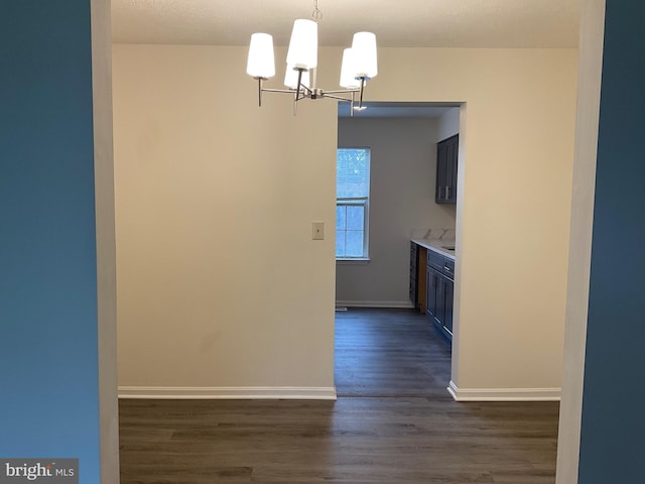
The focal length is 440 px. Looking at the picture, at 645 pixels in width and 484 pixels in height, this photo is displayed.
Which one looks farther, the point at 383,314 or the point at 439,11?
the point at 383,314

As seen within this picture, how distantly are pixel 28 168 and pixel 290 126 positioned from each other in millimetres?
2166

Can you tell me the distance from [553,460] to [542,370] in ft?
2.87

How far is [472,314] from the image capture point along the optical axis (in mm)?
3174

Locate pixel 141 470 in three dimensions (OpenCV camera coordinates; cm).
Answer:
(-95, 120, 233)

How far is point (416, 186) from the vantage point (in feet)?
19.8

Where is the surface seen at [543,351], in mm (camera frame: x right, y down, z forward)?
(1599, 791, 3205)

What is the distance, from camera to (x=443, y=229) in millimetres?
6043

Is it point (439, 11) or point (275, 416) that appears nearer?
point (439, 11)

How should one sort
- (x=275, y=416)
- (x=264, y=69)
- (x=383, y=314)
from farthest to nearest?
(x=383, y=314)
(x=275, y=416)
(x=264, y=69)

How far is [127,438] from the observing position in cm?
265

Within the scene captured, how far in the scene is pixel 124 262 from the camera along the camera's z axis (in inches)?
123

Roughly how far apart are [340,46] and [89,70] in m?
2.30

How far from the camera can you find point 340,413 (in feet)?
9.72

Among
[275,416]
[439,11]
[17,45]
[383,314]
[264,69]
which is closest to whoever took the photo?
[17,45]

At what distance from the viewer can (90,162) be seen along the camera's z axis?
1.03m

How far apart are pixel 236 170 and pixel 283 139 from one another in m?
0.39

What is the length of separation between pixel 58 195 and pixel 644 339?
1.46 meters

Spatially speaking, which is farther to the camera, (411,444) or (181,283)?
(181,283)

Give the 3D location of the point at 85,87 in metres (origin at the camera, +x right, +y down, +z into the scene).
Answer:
(-0.54, -0.35, 1.01)

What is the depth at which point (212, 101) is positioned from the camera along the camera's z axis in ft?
9.93

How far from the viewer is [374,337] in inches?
184

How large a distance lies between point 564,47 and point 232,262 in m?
2.71
